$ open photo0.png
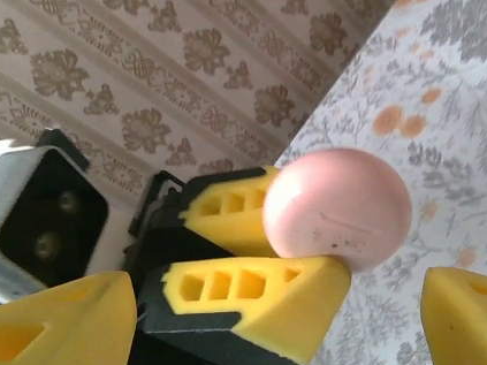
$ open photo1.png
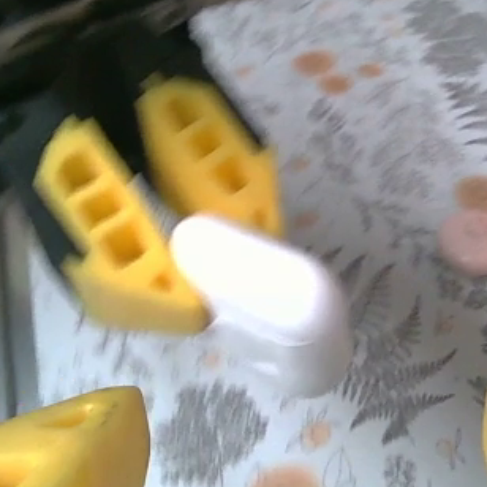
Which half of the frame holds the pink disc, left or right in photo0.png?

right

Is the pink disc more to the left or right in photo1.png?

right

